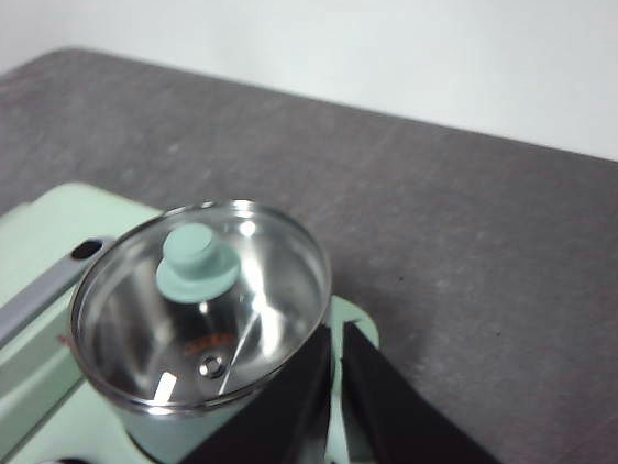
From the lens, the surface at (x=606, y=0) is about 505 millimeters away.
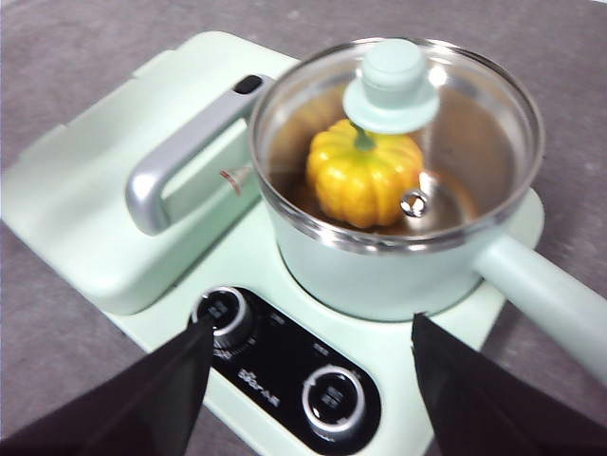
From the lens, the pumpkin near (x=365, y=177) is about 274 millimeters away.
